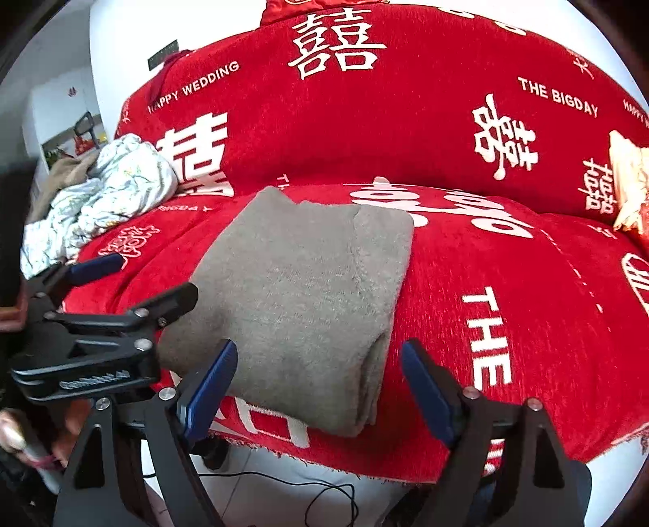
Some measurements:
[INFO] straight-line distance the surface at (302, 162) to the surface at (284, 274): 45.7 cm
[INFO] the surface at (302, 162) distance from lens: 57.0 cm
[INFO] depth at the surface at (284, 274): 20.9 cm
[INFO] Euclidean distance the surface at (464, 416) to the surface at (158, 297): 15.1 cm
